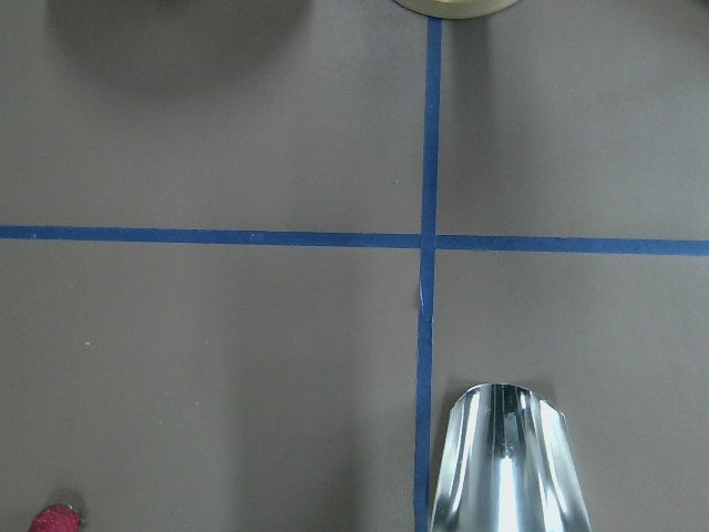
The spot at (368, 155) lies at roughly 0.359 m from the camera.
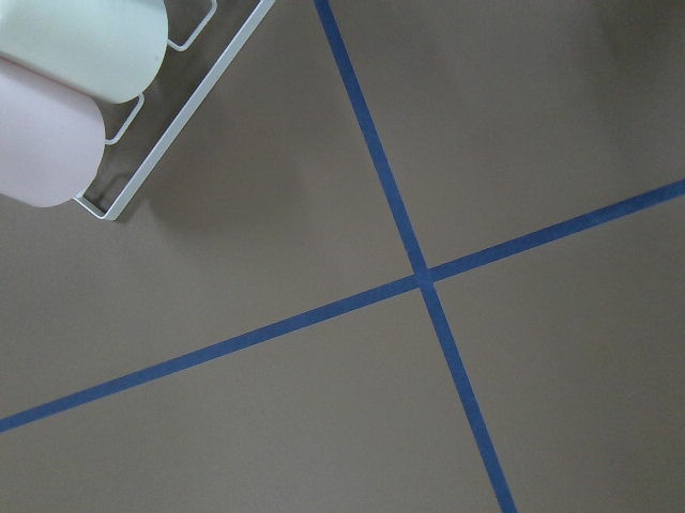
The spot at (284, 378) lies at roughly 0.361 m from the camera.
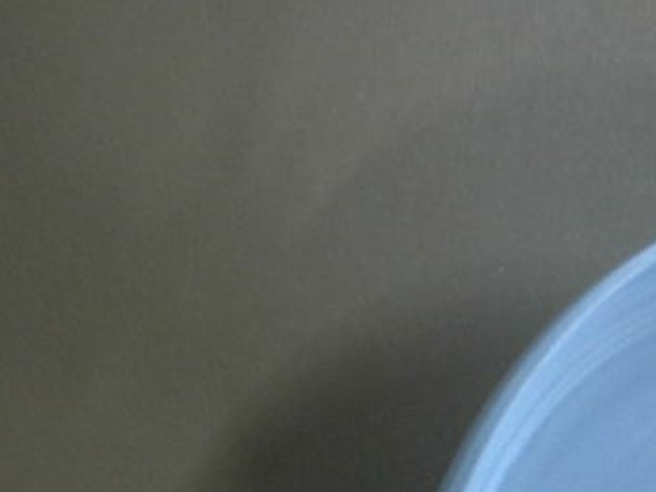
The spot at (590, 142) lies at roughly 0.225 m from the camera.
